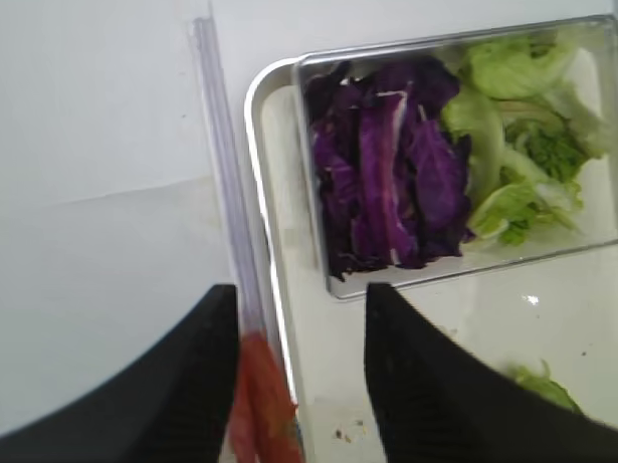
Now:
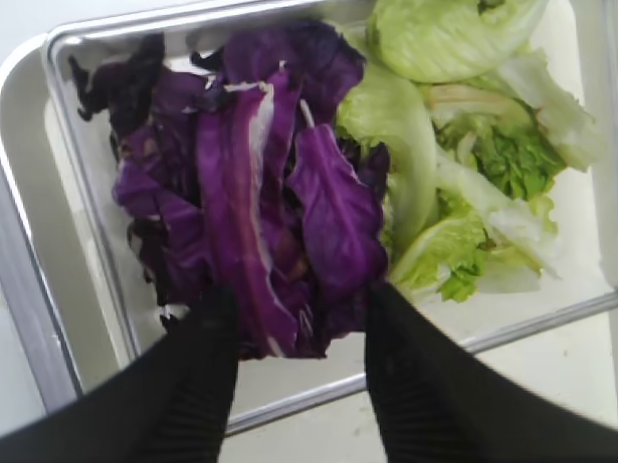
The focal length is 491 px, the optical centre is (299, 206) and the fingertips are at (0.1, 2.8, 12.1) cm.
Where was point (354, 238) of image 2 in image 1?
[448, 191]
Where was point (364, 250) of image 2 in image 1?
[454, 199]
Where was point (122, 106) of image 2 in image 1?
[318, 104]
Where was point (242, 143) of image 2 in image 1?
[388, 124]
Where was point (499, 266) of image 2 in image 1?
[543, 225]
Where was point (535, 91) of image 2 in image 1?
[567, 108]
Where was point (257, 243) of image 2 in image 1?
[391, 185]
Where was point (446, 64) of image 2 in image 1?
[510, 88]
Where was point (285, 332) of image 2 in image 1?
[403, 245]
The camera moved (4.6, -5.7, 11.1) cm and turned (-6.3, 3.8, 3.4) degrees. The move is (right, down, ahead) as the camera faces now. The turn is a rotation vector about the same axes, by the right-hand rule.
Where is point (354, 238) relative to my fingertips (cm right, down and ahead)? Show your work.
Same point in image 1: (448, 191)
Lens distortion: small
Without the rotation = (448, 191) rotated by (6.3, -3.8, -3.4) degrees = (412, 129)
Shift in y = 129 − 238 = -109 px
Pixels from centre = 129 − 206 = -77 px
Depth = (focal length × move down − pixels from centre × move ahead) ÷ shift = (491 × (-5.7) − (-77) × 11.1) ÷ (-109) = (-2798.7 − (-854.7)) ÷ (-109) = -1944 ÷ (-109) = 17.8 cm
Right of the camera = (x − centre x) × depth ÷ focal length = (354 − 299) × 17.8 ÷ 491 = 2.0 cm
Down from the camera = (y − centre y) × depth ÷ focal length = (238 − 206) × 17.8 ÷ 491 = 1.2 cm
Offset = (right, down, depth) − fingertips = (2.0, 1.2, 17.8) − (0.1, 2.8, 12.1) = (1.9, -1.6, 5.7) cm
Between the fingers? no
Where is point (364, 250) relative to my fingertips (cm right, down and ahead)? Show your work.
Same point in image 1: (454, 199)
Lens distortion: small
Without the rotation = (454, 199) rotated by (6.3, -3.8, -3.4) degrees = (418, 137)
Shift in y = 137 − 250 = -113 px
Pixels from centre = 137 − 206 = -69 px
Depth = (focal length × move down − pixels from centre × move ahead) ÷ shift = (491 × (-5.7) − (-69) × 11.1) ÷ (-113) = (-2798.7 − (-765.9)) ÷ (-113) = -2032.8 ÷ (-113) = 18.0 cm
Right of the camera = (x − centre x) × depth ÷ focal length = (364 − 299) × 18.0 ÷ 491 = 2.4 cm
Down from the camera = (y − centre y) × depth ÷ focal length = (250 − 206) × 18.0 ÷ 491 = 1.6 cm
Offset = (right, down, depth) − fingertips = (2.4, 1.6, 18.0) − (0.1, 2.8, 12.1) = (2.3, -1.2, 5.9) cm
Between the fingers? no
